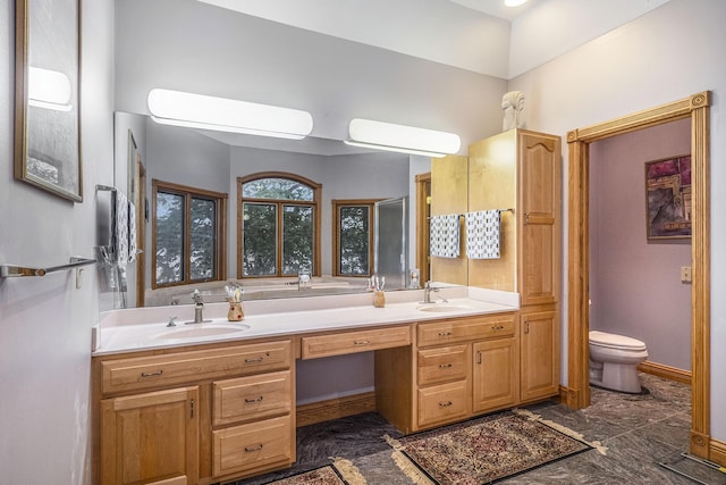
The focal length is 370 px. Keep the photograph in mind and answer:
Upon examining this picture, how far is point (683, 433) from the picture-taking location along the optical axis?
2.38m

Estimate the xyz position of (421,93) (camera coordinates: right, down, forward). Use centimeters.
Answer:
(46, -117, 296)

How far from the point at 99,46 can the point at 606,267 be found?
14.4 ft

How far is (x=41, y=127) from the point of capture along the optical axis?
2.95 ft

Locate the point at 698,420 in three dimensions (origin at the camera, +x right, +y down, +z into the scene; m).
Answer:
(1.89, 1.00, 2.11)

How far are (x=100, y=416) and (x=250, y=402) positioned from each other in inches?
24.5

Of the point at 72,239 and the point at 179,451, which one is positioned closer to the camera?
the point at 72,239

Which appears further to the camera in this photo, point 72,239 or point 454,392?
point 454,392

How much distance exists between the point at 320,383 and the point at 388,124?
75.4 inches

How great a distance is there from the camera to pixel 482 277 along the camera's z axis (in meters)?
3.04

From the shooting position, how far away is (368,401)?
272cm

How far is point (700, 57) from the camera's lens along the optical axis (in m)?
2.13

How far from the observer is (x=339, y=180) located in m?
2.68

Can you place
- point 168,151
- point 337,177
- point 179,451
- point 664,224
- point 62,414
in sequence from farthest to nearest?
point 664,224, point 337,177, point 168,151, point 179,451, point 62,414

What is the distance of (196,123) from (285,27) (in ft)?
2.91

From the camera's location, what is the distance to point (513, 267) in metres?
2.76

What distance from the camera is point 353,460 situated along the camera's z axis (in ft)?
6.97

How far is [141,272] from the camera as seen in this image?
2.11m

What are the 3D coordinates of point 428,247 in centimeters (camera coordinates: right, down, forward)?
(53, 4, 306)

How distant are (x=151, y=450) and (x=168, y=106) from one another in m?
1.78

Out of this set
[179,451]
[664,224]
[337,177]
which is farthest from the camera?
[664,224]

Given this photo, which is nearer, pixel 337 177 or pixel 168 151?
pixel 168 151

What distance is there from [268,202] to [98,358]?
4.14ft
